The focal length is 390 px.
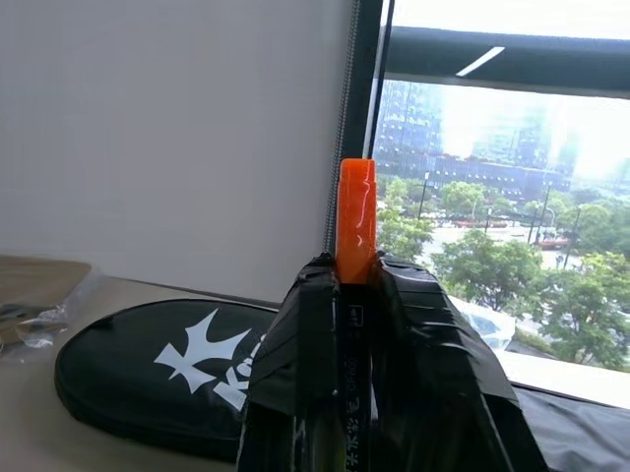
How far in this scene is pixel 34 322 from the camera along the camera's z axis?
14.03 inches

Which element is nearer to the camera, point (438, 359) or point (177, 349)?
point (438, 359)

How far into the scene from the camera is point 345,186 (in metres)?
0.09

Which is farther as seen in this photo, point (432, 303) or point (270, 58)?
point (270, 58)

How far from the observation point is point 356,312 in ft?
0.28

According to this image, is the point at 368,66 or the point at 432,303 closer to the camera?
the point at 432,303

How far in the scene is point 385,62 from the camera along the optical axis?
25.74 inches

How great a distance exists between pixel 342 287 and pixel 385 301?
1.9 centimetres

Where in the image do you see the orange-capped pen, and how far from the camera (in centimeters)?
[356, 220], 9.2 centimeters

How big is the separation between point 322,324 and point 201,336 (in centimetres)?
31.9

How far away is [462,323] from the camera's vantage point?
0.212 feet

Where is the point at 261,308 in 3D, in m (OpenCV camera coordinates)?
(-0.057, 0.081, 0.434)

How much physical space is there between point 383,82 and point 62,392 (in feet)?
2.07

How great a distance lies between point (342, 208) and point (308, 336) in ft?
0.13

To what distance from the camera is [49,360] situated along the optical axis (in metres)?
0.35

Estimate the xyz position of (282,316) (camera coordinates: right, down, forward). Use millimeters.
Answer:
(-6, 15, 71)

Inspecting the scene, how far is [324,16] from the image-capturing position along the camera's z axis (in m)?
0.60

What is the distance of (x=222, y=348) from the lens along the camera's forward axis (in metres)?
0.34
